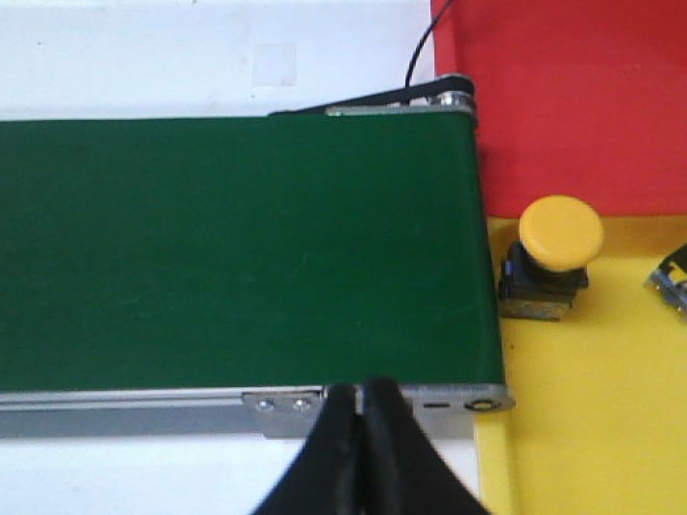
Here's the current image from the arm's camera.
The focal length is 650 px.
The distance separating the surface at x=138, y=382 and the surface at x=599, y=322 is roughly 23.7 cm.
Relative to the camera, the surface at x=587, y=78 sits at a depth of 43.5 cm.
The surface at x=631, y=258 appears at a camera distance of 36.5 cm.
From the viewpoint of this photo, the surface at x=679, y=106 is 42.0 cm away.
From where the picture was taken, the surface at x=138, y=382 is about 27.5 cm away.
